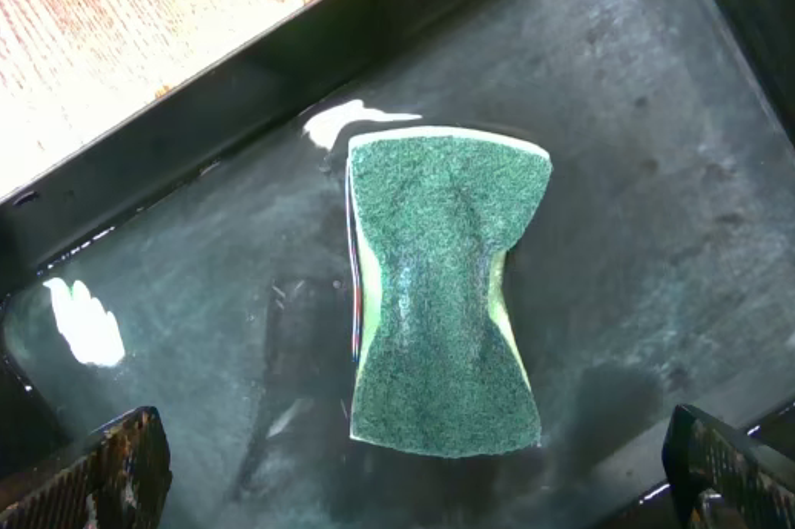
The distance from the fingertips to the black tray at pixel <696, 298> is 11.9 centimeters.
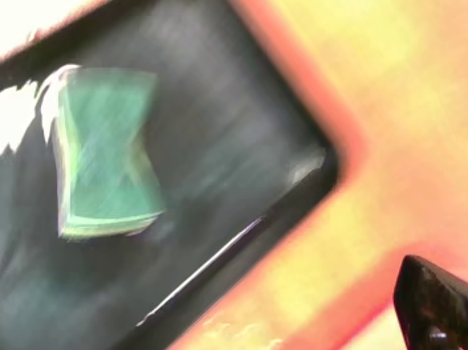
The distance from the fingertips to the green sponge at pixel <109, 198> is 18.2 centimeters.
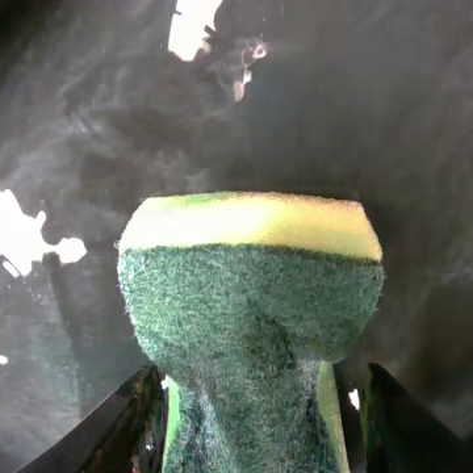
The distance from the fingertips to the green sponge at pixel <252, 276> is 3.5 centimeters.
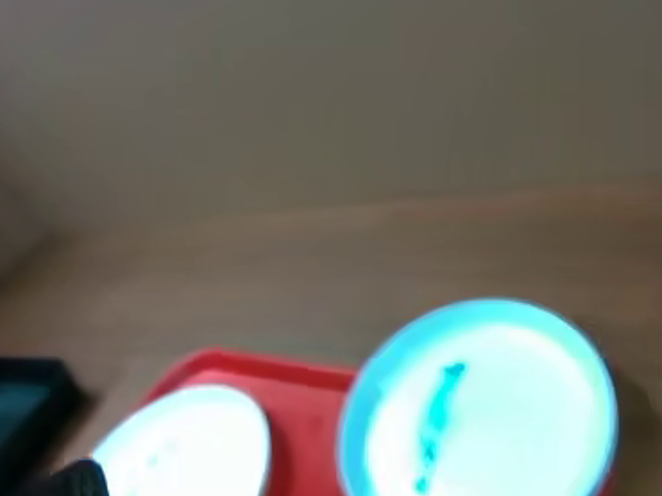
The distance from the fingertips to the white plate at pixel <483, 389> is 32.2 centimeters.
